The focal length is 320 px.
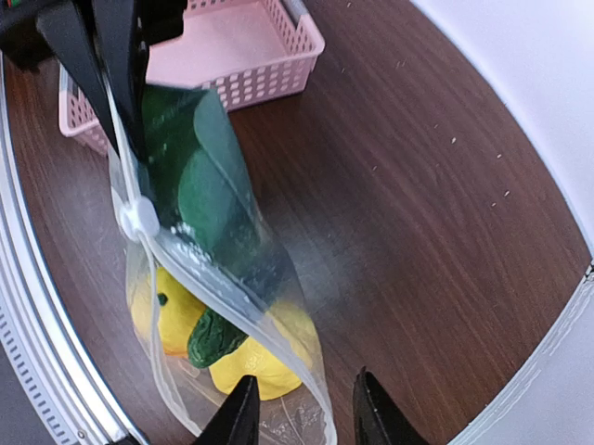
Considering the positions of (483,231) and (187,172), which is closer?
(187,172)

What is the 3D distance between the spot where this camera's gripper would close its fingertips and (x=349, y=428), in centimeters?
28.1

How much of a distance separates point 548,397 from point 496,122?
0.425 m

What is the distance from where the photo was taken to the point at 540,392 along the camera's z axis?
1.051 feet

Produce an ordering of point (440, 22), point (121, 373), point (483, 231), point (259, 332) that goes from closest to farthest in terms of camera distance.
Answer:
point (259, 332) < point (121, 373) < point (483, 231) < point (440, 22)

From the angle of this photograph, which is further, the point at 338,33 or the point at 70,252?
the point at 338,33

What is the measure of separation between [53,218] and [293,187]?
304 millimetres

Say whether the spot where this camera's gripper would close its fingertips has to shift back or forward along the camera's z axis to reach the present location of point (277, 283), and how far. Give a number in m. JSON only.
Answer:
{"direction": "forward", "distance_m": 0.055}

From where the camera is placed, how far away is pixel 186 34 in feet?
1.247

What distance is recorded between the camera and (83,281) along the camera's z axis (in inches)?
11.70

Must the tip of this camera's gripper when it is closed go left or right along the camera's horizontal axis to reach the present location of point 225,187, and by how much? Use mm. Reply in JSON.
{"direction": "left", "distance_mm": 35}

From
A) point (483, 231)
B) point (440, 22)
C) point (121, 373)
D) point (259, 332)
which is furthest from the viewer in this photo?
point (440, 22)

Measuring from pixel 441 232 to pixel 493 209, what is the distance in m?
0.100

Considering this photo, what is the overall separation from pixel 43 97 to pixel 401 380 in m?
0.624

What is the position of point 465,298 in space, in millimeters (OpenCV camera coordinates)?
(204, 97, 349)

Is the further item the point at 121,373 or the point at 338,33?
the point at 338,33

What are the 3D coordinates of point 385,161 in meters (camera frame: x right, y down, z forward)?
(0.103, -0.072, 0.373)

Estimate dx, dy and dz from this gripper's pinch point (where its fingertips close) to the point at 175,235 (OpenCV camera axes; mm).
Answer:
(-50, -49, 23)

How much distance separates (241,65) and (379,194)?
0.244m

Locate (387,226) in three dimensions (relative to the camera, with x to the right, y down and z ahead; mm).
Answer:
(99, 7, 355)

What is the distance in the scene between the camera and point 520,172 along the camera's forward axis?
0.403 m

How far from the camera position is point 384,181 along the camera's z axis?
1.204 feet

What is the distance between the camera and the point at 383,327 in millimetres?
330

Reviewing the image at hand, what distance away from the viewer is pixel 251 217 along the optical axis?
14.8 cm

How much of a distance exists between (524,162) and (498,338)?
0.902ft

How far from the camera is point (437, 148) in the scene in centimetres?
38.8

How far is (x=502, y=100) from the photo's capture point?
1.417ft
